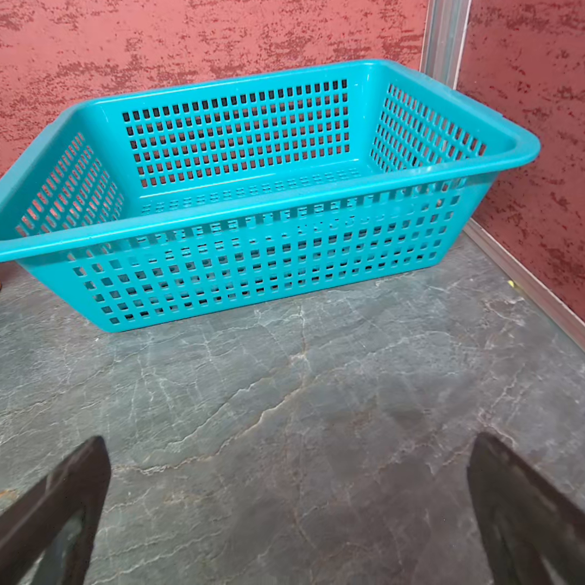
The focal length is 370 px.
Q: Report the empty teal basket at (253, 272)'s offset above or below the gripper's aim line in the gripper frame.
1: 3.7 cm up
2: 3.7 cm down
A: 2
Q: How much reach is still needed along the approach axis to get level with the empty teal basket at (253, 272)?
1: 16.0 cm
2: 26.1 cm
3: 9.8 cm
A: 1
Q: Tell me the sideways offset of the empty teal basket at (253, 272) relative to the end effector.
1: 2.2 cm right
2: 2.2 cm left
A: 2
